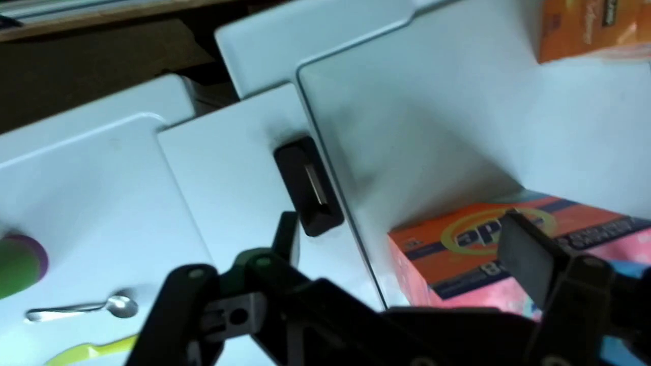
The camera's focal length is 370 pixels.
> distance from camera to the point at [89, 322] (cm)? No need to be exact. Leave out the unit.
55
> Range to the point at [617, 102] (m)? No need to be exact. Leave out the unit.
0.56
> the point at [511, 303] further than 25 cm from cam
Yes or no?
Yes.
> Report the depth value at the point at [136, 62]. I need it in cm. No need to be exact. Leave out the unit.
138
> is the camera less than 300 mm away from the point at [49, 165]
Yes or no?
No.
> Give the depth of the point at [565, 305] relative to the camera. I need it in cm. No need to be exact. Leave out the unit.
9
